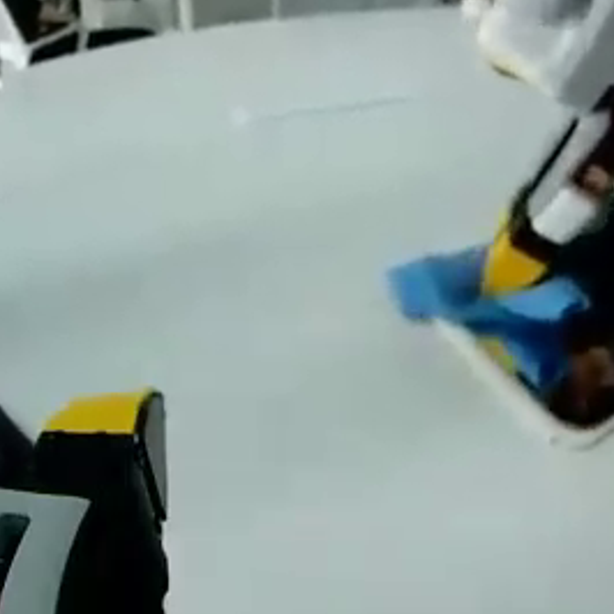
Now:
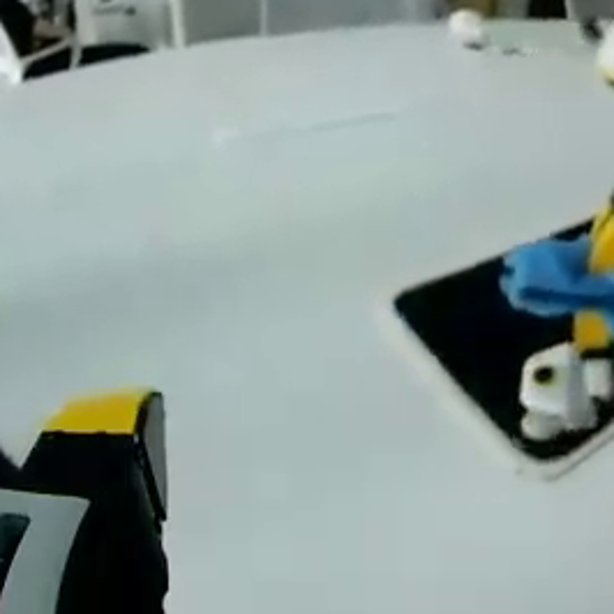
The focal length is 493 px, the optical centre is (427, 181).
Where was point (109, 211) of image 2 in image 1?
[127, 188]
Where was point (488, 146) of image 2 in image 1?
[507, 126]
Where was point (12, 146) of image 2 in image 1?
[24, 127]
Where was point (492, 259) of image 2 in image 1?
hidden
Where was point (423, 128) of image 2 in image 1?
[441, 107]
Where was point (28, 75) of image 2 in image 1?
[34, 60]
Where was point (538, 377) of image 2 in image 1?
moved
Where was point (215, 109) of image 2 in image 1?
[231, 89]
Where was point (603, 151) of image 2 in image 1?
out of view
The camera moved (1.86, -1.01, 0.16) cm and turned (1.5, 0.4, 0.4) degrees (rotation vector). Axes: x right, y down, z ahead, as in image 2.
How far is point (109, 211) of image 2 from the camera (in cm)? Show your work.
Match in image 1: (127, 188)
Lens distortion: too large to triangulate
Estimated depth ≈ 40.0 cm
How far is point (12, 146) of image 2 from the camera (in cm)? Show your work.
Match in image 1: (24, 127)
Lens distortion: too large to triangulate
Estimated depth ≈ 51.4 cm
